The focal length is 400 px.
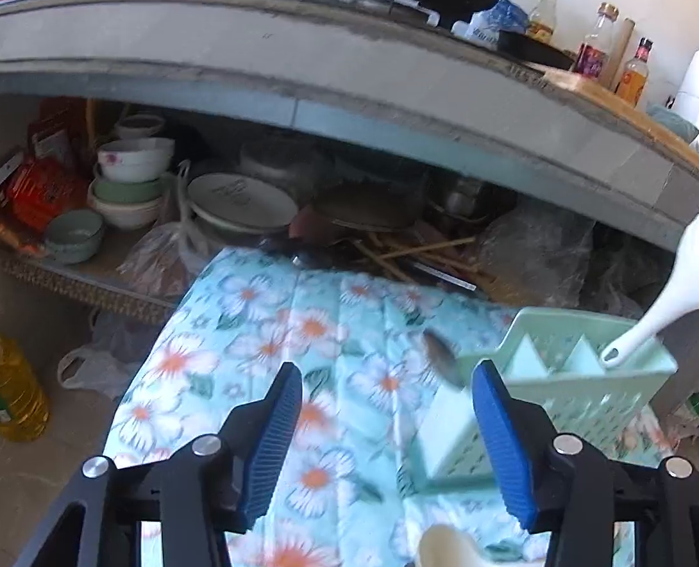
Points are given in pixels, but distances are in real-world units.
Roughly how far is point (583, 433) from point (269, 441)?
10.83 inches

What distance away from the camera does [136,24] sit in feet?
0.818

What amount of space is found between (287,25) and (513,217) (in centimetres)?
47.6

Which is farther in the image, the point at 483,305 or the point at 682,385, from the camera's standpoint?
the point at 682,385

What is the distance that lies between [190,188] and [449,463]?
22.21 inches

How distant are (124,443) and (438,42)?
38.1cm

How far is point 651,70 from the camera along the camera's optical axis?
25.75 inches

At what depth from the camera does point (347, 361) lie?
359 millimetres

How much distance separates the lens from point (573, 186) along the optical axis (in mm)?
354

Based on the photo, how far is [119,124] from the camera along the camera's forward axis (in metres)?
0.765

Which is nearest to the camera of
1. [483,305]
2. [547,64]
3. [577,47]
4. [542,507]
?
[542,507]

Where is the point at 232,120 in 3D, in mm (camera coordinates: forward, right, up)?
(829, -278, 373)

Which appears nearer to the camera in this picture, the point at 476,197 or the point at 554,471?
the point at 554,471

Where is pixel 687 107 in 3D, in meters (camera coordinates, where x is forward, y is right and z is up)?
(0.572, 0.747, 0.397)

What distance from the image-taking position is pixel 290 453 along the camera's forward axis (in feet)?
0.880

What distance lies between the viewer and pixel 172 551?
0.049 metres

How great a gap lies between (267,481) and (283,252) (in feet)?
1.318

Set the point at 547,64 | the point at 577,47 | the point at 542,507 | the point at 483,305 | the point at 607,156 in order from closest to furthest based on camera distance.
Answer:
the point at 542,507
the point at 607,156
the point at 483,305
the point at 547,64
the point at 577,47

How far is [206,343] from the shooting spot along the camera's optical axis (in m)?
0.331

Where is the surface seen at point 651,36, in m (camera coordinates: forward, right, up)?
(0.605, 0.724, 0.612)

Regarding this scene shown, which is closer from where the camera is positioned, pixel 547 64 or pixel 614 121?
pixel 614 121

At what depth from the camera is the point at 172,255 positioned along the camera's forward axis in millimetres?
556

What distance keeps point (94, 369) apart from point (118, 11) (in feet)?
2.445
